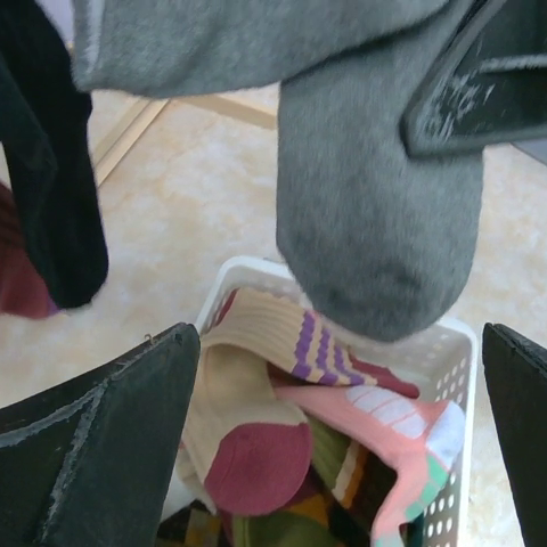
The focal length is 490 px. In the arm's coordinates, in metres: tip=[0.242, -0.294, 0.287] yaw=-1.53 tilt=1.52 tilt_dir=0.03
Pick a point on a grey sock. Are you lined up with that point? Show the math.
Grey sock: pixel (378, 210)
Spot straight below the gripper: (296, 471)
Offset right in the picture ≈ 0.008 m
Offset up in the picture ≈ 0.026 m
Picture right, in the arm's axes = (cos(yaw), sin(yaw)) = (cos(-1.53), sin(-1.53)) = (0.041, -0.999)
Picture up, in the arm's axes = (-sin(yaw), cos(yaw)) = (0.999, 0.041)
Move = offset right × picture right + offset up × picture up = 0.008 × (0.041, -0.999) + 0.026 × (0.999, 0.041) = (0.026, -0.007) m
New position = tip + move = (0.242, -0.294) + (0.026, -0.007) = (0.268, -0.301) m
Distance to move = √(0.026² + (-0.007)²) = 0.027 m
Lined up (within 0.02 m)? 0.027 ≥ 0.02, so no
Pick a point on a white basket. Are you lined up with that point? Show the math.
White basket: pixel (432, 359)
Spot straight below the gripper: (296, 471)
Offset right in the picture ≈ 0.119 m
Offset up in the picture ≈ 0.123 m
Picture right, in the arm's axes = (cos(yaw), sin(yaw)) = (cos(-1.53), sin(-1.53)) = (0.041, -0.999)
Picture up, in the arm's axes = (-sin(yaw), cos(yaw)) = (0.999, 0.041)
Move = offset right × picture right + offset up × picture up = 0.119 × (0.041, -0.999) + 0.123 × (0.999, 0.041) = (0.128, -0.114) m
New position = tip + move = (0.242, -0.294) + (0.128, -0.114) = (0.370, -0.408) m
Distance to move = √(0.128² + (-0.114)²) = 0.171 m
Lined up (within 0.02 m)? 0.171 ≥ 0.02, so no
